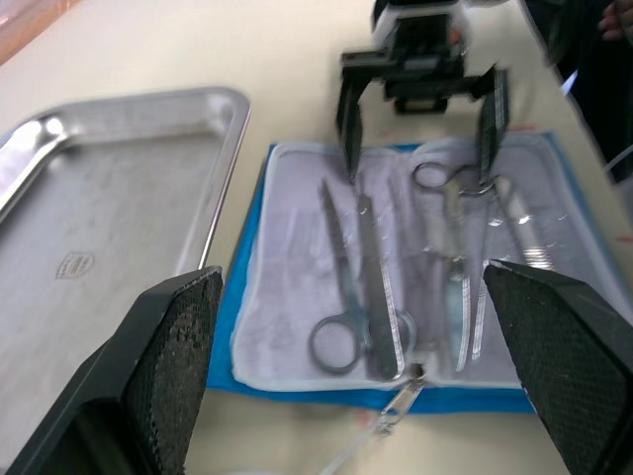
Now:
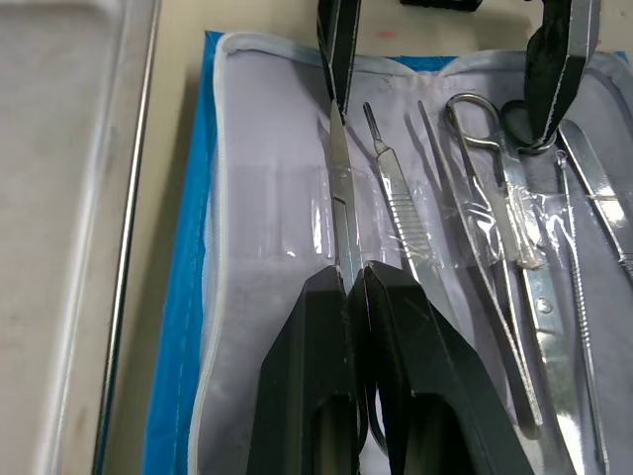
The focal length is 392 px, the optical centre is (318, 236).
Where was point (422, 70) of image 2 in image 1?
[403, 151]
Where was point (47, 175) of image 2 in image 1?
[177, 219]
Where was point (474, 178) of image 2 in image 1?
[426, 211]
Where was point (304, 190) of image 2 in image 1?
[314, 220]
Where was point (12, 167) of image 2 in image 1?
[160, 216]
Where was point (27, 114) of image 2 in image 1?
[172, 189]
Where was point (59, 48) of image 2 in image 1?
[193, 156]
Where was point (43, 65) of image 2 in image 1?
[184, 165]
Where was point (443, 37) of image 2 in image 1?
[421, 131]
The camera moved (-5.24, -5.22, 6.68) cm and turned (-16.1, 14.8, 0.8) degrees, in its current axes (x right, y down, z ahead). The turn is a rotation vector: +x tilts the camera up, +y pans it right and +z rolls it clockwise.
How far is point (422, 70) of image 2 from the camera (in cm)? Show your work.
In image 1: (403, 151)
Lens distortion: small
Corrected for the turn = (403, 151) rotated by (16.1, -14.8, -0.8) degrees = (301, 27)
Disparity in x = 301 - 422 = -121 px
Pixels from centre = 301 - 318 = -17 px
Depth = (focal length * move right - pixels from centre * move ahead) / disparity = (392 * (-5.24) - (-17) * 6.68) / (-121) = (-2054.08 - (-113.56)) / (-121) = -1940.52 / (-121) = 16.0 cm
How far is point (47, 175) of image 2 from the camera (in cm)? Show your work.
In image 1: (177, 219)
Lens distortion: small
Corrected for the turn = (177, 219) rotated by (16.1, -14.8, -0.8) degrees = (33, 95)
Disparity in y = 95 - 175 = -80 px
Pixels from centre = 95 - 236 = -141 px
Depth = (focal length * move down - pixels from centre * move ahead) / disparity = (392 * (-5.22) - (-141) * 6.68) / (-80) = (-2046.24 - (-941.88)) / (-80) = -1104.36 / (-80) = 13.8 cm
